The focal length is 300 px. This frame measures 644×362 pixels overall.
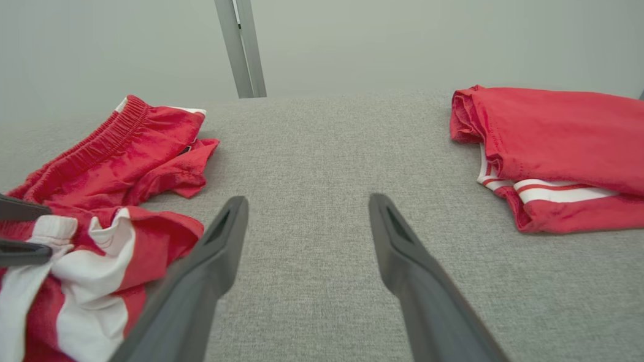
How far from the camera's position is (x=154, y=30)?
67.0 centimetres

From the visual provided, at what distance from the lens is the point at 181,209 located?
24.2cm

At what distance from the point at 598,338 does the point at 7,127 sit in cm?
70.8

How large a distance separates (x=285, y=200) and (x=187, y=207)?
8.2 centimetres

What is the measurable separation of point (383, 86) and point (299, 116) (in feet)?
1.445

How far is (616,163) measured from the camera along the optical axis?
232 millimetres

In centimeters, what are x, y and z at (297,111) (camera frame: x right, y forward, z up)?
(-3.1, 38.1, 8.7)

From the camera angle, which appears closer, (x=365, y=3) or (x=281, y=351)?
(x=281, y=351)

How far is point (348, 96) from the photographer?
41.9 cm

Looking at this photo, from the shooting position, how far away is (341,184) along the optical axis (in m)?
0.259

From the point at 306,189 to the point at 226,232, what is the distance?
167 millimetres

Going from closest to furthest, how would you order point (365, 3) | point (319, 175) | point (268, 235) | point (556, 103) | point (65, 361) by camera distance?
point (65, 361) < point (268, 235) < point (319, 175) < point (556, 103) < point (365, 3)

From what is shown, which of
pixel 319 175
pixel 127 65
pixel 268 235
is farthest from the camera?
pixel 127 65

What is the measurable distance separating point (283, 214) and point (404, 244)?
0.157 metres

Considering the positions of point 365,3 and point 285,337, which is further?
point 365,3

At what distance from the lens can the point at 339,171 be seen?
0.272m

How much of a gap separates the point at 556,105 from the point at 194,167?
1.123ft

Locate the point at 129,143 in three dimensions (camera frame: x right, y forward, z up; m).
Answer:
(-0.170, 0.253, 0.033)

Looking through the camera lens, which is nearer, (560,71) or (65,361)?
(65,361)

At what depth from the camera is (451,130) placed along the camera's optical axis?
0.312m

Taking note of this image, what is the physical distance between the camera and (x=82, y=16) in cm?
64.4

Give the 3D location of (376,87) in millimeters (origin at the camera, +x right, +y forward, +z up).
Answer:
(132, 743, 226)

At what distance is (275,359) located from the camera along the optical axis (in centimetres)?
16.1
